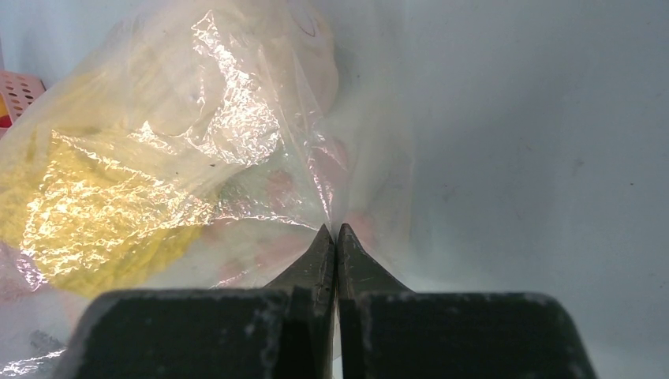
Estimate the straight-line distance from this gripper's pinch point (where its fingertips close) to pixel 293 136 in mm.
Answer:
61

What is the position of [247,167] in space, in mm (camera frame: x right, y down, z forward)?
(-52, -13, 196)

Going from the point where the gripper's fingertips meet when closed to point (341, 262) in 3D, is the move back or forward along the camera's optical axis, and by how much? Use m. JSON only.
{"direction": "back", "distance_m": 0.051}

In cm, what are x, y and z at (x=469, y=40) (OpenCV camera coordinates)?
(5.1, -5.8, 13.1)

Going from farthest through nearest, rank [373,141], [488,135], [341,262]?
[373,141] > [488,135] > [341,262]

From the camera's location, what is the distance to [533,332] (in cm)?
3.2

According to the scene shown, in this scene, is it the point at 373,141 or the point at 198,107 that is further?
the point at 198,107

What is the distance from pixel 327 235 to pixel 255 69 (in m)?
0.108

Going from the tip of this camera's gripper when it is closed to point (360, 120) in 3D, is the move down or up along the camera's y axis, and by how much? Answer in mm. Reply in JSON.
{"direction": "up", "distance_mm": 51}

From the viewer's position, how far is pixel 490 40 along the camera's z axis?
4.98 inches

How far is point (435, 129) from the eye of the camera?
0.142 m

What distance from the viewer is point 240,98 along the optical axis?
18.9cm

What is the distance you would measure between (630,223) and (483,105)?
6.1 centimetres

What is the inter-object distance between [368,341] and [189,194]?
0.664 feet

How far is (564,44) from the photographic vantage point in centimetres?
11.3

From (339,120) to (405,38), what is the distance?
0.048m

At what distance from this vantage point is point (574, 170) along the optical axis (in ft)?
0.374

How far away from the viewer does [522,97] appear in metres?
0.122

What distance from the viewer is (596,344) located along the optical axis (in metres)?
0.114

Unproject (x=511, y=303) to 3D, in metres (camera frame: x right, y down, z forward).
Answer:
(0.017, 0.011, 0.034)

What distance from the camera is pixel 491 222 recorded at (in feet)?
0.431

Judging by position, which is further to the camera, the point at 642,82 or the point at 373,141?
the point at 373,141

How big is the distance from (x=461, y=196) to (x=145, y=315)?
4.93 inches

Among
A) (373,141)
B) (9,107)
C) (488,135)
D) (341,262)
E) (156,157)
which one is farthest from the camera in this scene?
(9,107)

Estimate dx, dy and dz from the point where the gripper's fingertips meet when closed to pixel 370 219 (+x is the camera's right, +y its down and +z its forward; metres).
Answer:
(0.017, -0.004, 0.015)

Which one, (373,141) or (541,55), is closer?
(541,55)

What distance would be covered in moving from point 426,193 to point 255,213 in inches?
4.06
